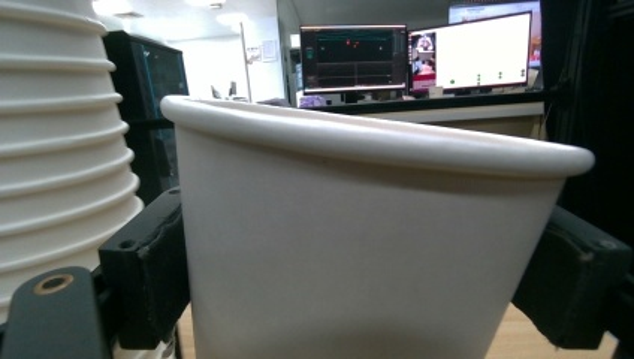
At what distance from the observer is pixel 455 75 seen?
1.831 m

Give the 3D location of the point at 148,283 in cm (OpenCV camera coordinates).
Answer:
(-3.2, 2.0, 6.2)

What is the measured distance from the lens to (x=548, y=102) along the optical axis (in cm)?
123.1

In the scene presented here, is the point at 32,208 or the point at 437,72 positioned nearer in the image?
the point at 32,208

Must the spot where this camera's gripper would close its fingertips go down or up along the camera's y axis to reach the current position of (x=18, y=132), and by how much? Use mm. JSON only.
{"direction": "up", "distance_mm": 23}

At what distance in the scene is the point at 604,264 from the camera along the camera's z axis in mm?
61

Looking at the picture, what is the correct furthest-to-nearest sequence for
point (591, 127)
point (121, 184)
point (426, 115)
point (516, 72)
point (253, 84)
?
1. point (253, 84)
2. point (516, 72)
3. point (426, 115)
4. point (591, 127)
5. point (121, 184)

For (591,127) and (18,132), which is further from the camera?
(591,127)

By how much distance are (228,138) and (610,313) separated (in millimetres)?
79

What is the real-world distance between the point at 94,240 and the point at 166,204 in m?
0.086

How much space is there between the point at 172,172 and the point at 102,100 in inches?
63.95

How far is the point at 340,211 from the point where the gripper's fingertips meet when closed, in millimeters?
63

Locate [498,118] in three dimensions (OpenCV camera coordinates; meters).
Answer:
(0.865, -0.286, 1.529)

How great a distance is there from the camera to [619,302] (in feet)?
0.200

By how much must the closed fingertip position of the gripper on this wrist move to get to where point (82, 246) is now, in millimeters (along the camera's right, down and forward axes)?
(-105, 21, 20)

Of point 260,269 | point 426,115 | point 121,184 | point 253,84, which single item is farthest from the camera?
point 253,84

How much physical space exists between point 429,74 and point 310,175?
6.680 ft

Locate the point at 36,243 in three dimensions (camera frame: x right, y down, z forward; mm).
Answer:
(-106, 24, 123)

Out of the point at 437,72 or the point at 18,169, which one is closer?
the point at 18,169

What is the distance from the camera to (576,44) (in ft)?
3.646

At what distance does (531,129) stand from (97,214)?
1.781 metres

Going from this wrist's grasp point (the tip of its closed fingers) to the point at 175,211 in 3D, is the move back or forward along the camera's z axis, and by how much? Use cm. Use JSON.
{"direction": "back", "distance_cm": 3.8}

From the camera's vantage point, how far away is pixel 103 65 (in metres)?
0.141

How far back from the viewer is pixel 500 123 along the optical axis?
1537 millimetres

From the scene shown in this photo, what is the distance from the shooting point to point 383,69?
184.0 centimetres

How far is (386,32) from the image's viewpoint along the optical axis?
1.793 metres

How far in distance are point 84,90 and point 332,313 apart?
134 mm
